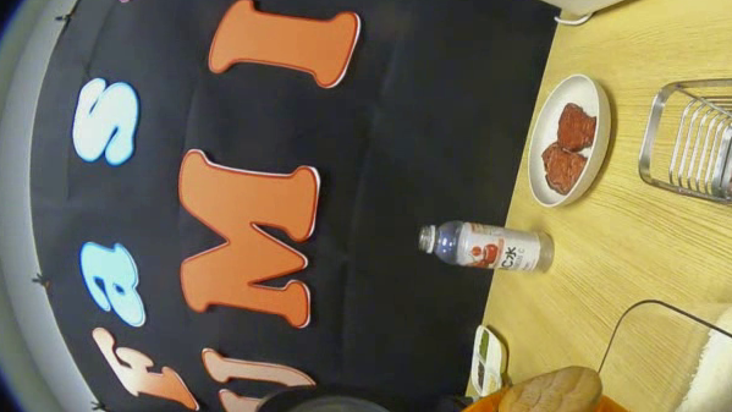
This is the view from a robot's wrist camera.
nearest pick (the surface at (306, 263), the surface at (670, 89)):
the surface at (670, 89)
line length the surface at (335, 3) to the surface at (306, 263):
58.4cm
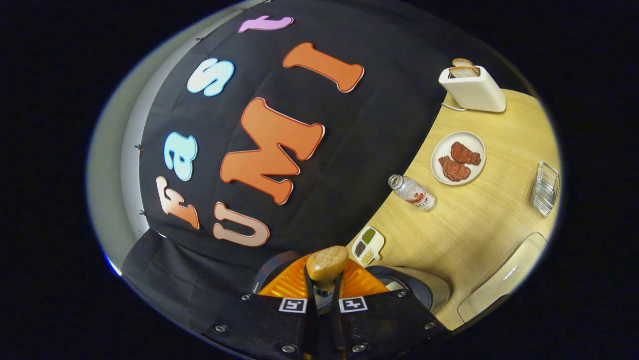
nearest pick (the surface at (270, 145), the surface at (448, 175)):
the surface at (448, 175)
line length the surface at (212, 238) to the surface at (270, 145):
68.3cm
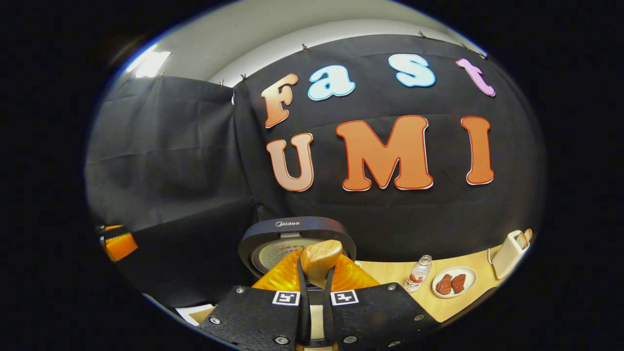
nearest pick (the surface at (193, 232), the surface at (203, 116)):
the surface at (193, 232)
line length the surface at (378, 224) to the surface at (379, 78):
71.4cm
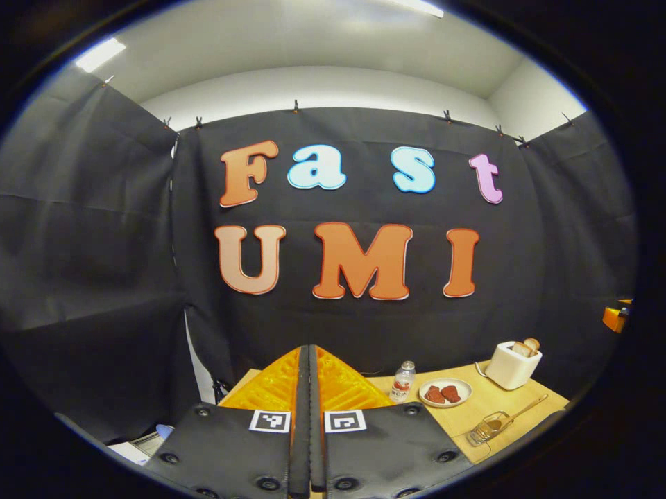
line length the surface at (137, 154) to the surface at (327, 336):
118.1cm
